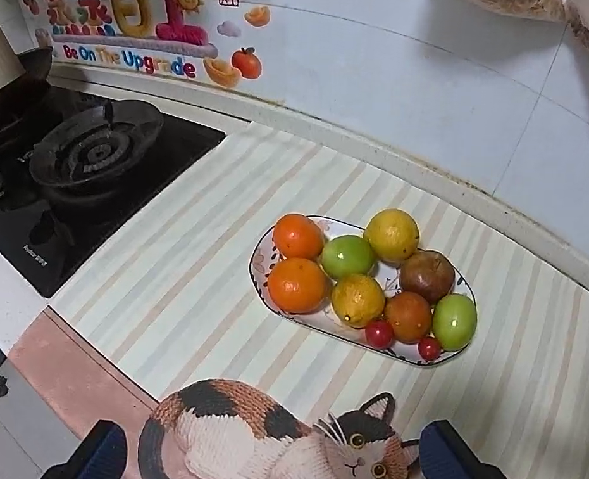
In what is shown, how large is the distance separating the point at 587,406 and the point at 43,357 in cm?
70.8

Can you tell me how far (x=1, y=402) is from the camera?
3.339ft

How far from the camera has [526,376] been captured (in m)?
0.40

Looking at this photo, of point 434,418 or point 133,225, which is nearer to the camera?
point 434,418

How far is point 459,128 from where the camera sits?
19.56 inches

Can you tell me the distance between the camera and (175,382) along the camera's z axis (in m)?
0.39

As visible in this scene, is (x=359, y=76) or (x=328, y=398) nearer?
(x=328, y=398)

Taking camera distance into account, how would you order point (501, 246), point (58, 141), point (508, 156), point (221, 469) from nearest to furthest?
point (221, 469), point (508, 156), point (501, 246), point (58, 141)

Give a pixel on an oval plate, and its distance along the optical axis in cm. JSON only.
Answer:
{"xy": [449, 350], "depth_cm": 38.5}

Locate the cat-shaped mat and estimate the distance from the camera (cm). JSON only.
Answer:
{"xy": [269, 447], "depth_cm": 34.5}

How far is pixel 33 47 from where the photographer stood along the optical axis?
2.897ft

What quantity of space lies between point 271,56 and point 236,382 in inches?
19.33

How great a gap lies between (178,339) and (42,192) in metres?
0.40

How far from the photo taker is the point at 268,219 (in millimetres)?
537

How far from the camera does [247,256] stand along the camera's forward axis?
1.627ft

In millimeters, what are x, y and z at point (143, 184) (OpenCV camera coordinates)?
(-232, -93, 576)

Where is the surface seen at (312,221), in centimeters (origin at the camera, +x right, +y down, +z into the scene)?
(2.1, -2.2, 46.6)

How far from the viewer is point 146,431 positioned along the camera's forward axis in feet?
1.14

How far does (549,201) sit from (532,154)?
0.08 meters
